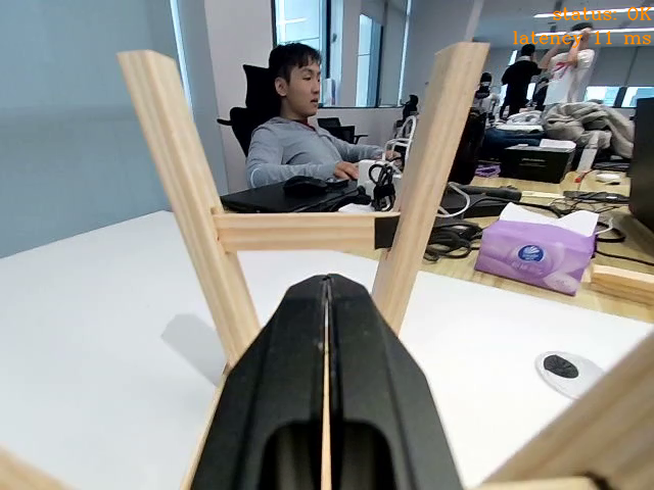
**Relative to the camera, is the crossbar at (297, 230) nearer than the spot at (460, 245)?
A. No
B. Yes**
B

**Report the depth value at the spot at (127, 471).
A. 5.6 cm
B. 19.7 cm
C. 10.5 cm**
B

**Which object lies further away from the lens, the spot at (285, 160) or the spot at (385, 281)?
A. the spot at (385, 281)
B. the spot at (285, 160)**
B

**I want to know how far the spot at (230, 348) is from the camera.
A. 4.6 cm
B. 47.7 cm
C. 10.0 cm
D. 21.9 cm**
D

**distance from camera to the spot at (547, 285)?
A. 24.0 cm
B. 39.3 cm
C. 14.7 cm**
B

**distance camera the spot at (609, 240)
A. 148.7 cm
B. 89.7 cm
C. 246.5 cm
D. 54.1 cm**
D

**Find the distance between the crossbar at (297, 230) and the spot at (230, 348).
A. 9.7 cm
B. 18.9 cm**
A

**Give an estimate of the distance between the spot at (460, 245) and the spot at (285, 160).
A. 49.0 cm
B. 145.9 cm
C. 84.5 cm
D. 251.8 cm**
C

